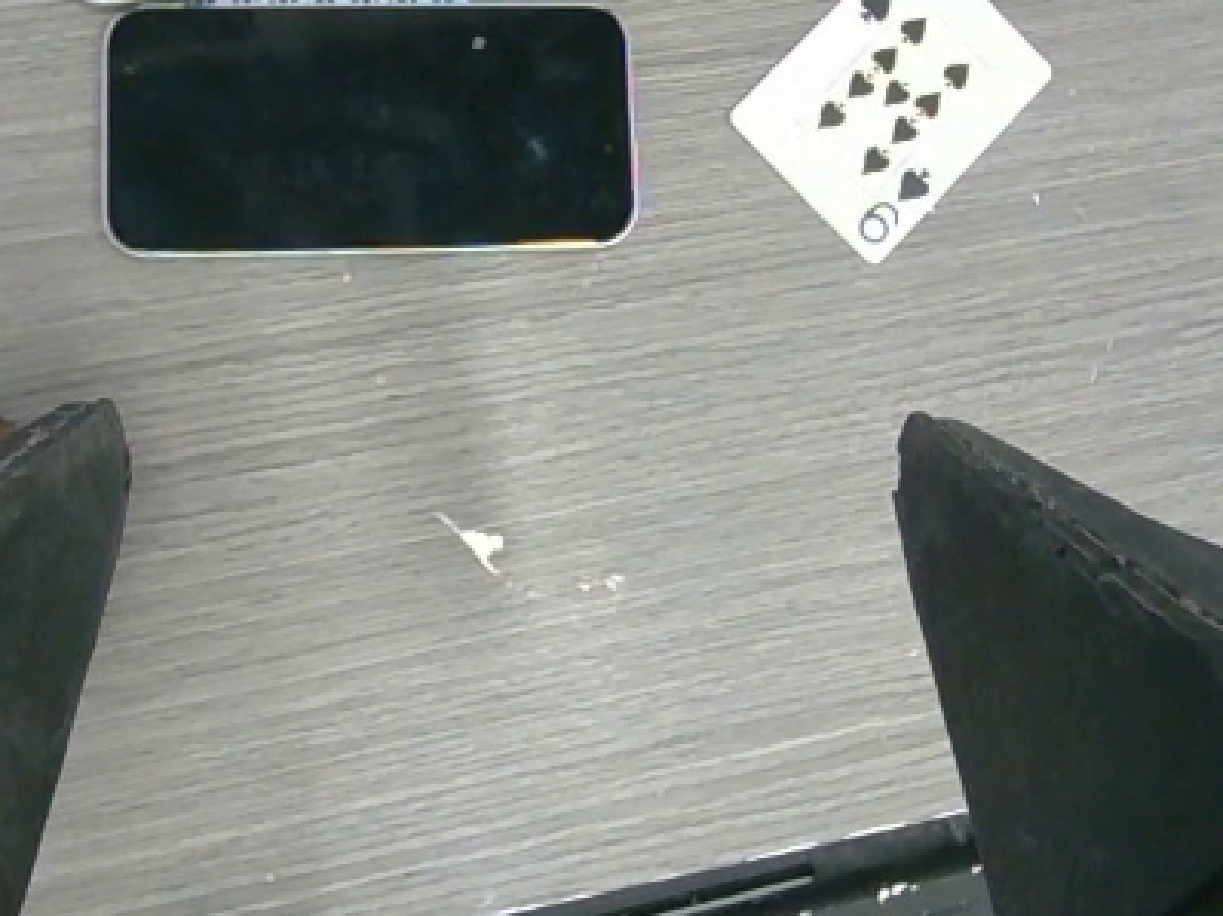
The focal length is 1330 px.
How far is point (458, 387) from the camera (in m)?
0.372
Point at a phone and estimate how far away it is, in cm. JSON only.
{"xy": [317, 127], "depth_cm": 36.8}
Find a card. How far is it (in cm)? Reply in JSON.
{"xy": [905, 81], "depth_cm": 40.1}
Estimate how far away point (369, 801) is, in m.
0.356
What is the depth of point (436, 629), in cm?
36.4
